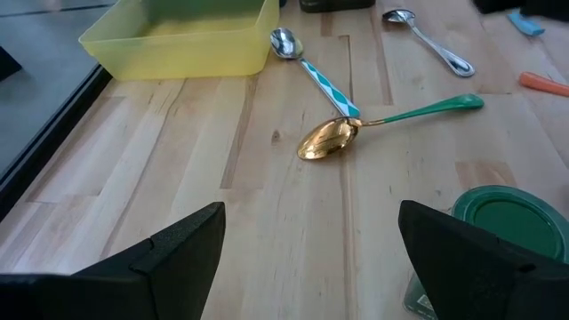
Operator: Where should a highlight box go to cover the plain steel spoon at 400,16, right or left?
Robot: Right.
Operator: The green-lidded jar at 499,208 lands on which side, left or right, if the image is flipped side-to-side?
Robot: Left.
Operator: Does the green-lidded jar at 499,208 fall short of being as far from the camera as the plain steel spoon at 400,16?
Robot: Yes.
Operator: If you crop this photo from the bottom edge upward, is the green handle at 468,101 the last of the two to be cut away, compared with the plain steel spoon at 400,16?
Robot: No.
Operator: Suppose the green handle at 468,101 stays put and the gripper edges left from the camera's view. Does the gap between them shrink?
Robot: No.
